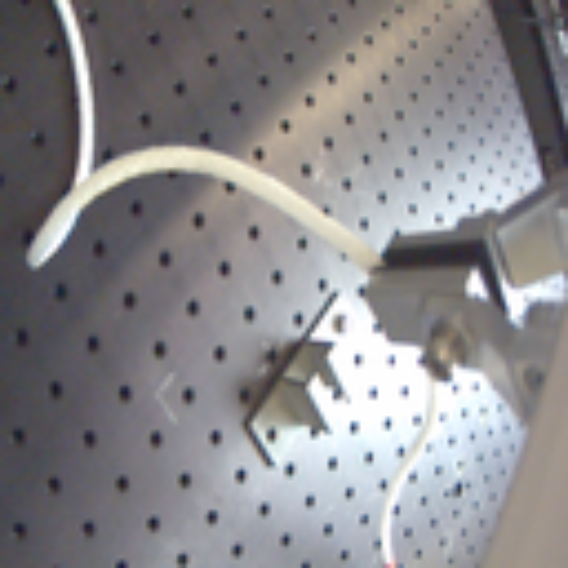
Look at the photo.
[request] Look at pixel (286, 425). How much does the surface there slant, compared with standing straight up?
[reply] About 89°.
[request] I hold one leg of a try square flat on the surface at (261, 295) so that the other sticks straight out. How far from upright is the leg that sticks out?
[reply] About 0°.
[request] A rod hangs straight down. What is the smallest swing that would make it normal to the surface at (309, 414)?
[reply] About 85°.
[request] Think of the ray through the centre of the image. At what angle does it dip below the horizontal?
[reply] About 54°.
